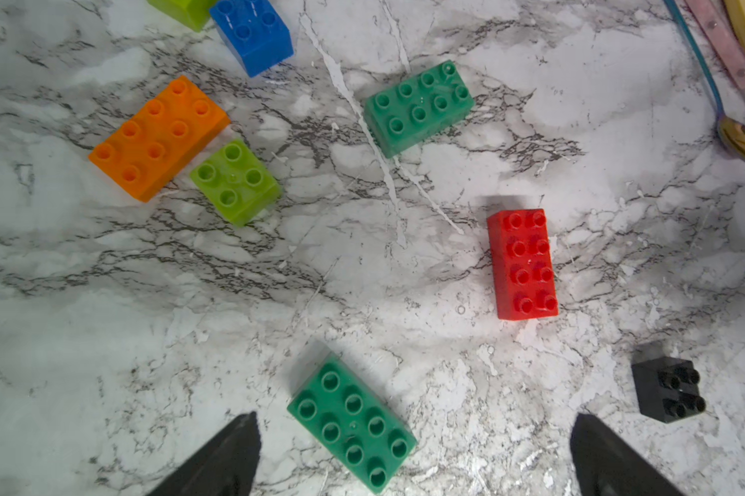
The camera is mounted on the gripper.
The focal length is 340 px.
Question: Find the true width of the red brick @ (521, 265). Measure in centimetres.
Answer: approximately 3.5 centimetres

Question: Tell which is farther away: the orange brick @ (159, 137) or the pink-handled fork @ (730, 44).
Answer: the pink-handled fork

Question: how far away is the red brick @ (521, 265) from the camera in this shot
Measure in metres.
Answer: approximately 0.202 metres

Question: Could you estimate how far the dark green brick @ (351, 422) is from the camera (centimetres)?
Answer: approximately 17.1 centimetres

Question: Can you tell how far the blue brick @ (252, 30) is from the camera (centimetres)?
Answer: approximately 18.4 centimetres

